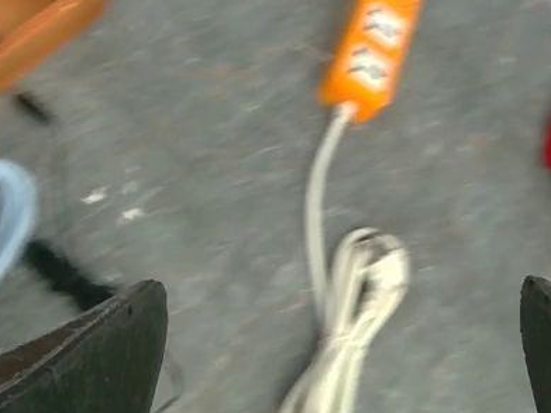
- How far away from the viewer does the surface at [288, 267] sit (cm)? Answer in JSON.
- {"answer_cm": 44.0}
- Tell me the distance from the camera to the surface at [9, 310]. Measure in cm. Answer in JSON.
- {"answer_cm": 35.7}
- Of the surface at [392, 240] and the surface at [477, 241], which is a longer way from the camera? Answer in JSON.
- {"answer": "surface at [477, 241]"}
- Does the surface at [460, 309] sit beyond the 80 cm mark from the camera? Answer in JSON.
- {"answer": false}
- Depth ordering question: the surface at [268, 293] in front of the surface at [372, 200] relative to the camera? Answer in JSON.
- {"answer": true}
